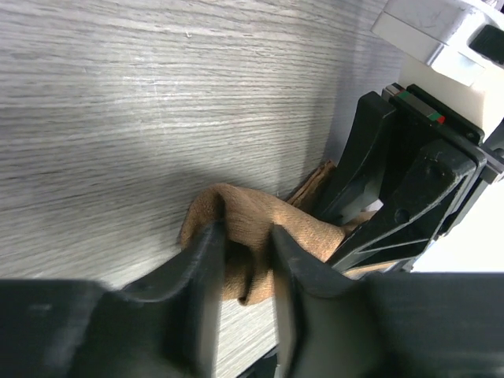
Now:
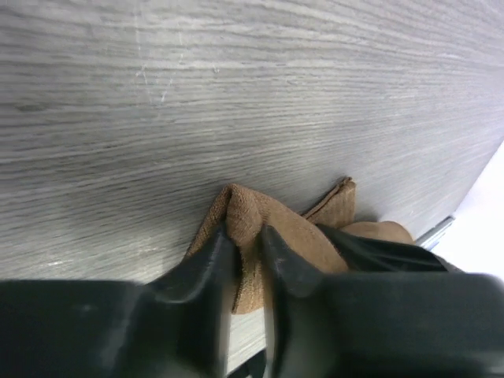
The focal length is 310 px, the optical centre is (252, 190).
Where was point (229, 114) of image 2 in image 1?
[205, 80]
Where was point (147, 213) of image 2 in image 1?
[136, 176]
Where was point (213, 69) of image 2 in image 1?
[185, 34]
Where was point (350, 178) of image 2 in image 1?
[329, 161]
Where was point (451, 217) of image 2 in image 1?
hidden
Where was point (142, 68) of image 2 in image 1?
[121, 27]
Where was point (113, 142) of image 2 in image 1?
[99, 98]
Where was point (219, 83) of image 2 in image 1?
[192, 48]
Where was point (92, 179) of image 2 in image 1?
[81, 134]
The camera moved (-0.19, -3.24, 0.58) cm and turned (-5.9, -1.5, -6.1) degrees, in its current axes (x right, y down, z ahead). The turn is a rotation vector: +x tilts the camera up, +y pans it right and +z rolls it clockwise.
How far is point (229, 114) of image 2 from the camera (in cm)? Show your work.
In image 1: (205, 80)
Lens distortion: small
Corrected for the turn = (205, 80) rotated by (5.9, 1.5, 6.1) degrees = (226, 39)
Disparity in y = 39 - 114 = -75 px
Pixels from centre = 39 - 190 = -151 px
Depth = (focal length · move down - pixels from centre · move ahead) / disparity = (310 · (-3.24) - (-151) · 0.58) / (-75) = (-1004.4 - (-87.58)) / (-75) = -916.82 / (-75) = 12.2 cm
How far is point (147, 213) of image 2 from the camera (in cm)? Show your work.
In image 1: (136, 176)
Lens distortion: small
Corrected for the turn = (136, 176) rotated by (5.9, 1.5, 6.1) degrees = (148, 132)
Disparity in y = 132 - 213 = -81 px
Pixels from centre = 132 - 190 = -58 px
Depth = (focal length · move down - pixels from centre · move ahead) / disparity = (310 · (-3.24) - (-58) · 0.58) / (-81) = (-1004.4 - (-33.64)) / (-81) = -970.76 / (-81) = 12.0 cm
